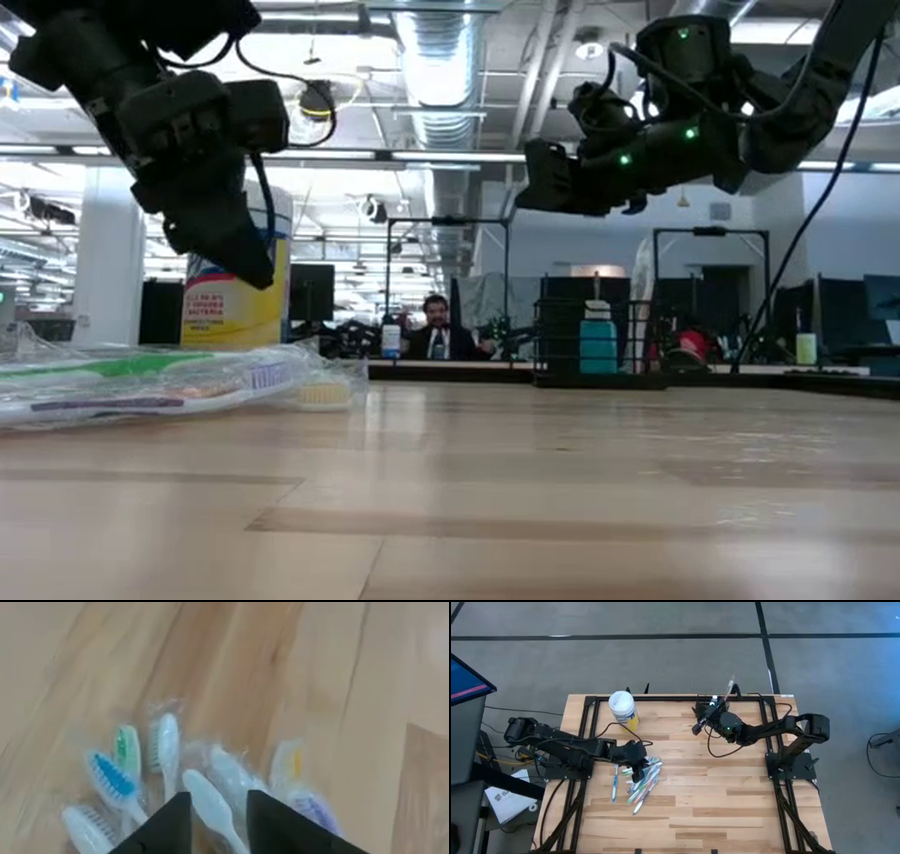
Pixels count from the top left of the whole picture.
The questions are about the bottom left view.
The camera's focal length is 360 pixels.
With respect to the gripper, is the brush heads at (168, 745) located on the left or on the right? Use a full sentence.
Compared with the jaws, the brush heads at (168, 745) is off to the left.
The brush heads at (168, 745): still ahead of the fingertips after they advance 13 centimetres in the direction they face? Write 1 for yes and 0 for no.
0
